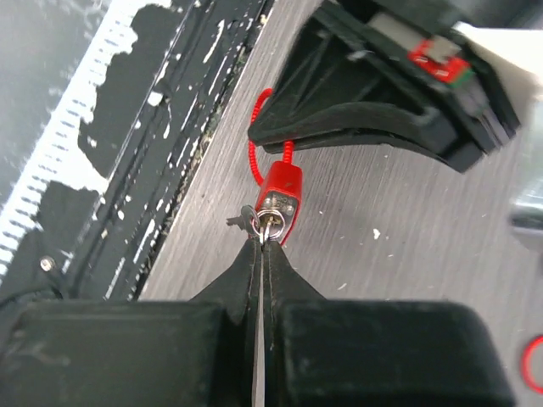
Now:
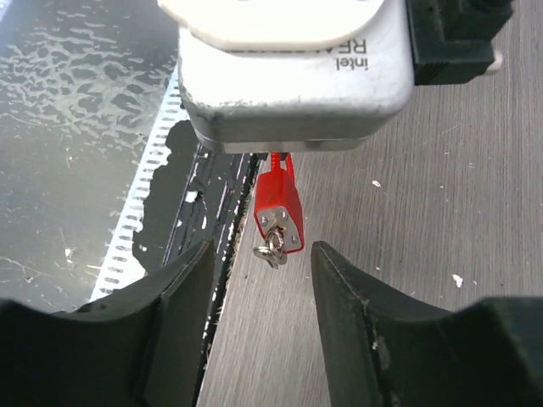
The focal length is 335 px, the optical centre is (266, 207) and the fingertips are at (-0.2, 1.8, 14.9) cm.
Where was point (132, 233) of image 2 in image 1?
[79, 122]
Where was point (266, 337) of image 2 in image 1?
[214, 253]
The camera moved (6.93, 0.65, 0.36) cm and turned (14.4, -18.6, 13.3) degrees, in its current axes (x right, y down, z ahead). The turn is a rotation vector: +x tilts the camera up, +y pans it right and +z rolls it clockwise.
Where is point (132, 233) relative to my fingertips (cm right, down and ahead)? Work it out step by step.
Same point in image 1: (79, 122)
Lens distortion: small
With the camera's turn undone = (79, 122) rotated by (-14.4, 18.6, -13.3) degrees = (202, 240)
Disparity in x = 202 - 132 = 70 px
Pixels from centre = 202 - 266 = -64 px
Depth = (focal length * move right - pixels from centre * move ahead) / disparity = (335 * 6.93 - (-64) * 0.36) / 70 = (2321.55 - (-23.04)) / 70 = 2344.59 / 70 = 33.5 cm
Right of the camera = (x - centre x) * depth / focal length = (132 - 266) * 33.5 / 335 = -13.4 cm
Down from the camera = (y - centre y) * depth / focal length = (233 - 207) * 33.5 / 335 = 2.6 cm
Offset = (right, down, depth) - fingertips = (-13.4, 2.6, 33.5) - (-0.2, 1.8, 14.9) = (-13.2, 0.8, 18.6) cm
Is that point where the fingertips would close? no
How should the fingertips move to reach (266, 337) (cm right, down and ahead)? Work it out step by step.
Same point in image 1: (214, 253)
Lens distortion: small
With the camera's turn undone = (214, 253) rotated by (-14.4, 18.6, -13.3) degrees = (347, 343)
Disparity in x = 347 - 266 = 81 px
Pixels from centre = 347 - 266 = 81 px
Depth = (focal length * move right - pixels from centre * move ahead) / disparity = (335 * 6.93 - 81 * 0.36) / 81 = (2321.55 - 29.16) / 81 = 2292.39 / 81 = 28.3 cm
Right of the camera = (x - centre x) * depth / focal length = (266 - 266) * 28.3 / 335 = 0.0 cm
Down from the camera = (y - centre y) * depth / focal length = (337 - 207) * 28.3 / 335 = 11.0 cm
Offset = (right, down, depth) - fingertips = (0.0, 11.0, 28.3) - (-0.2, 1.8, 14.9) = (0.2, 9.2, 13.4) cm
Is that point where the fingertips would close? no
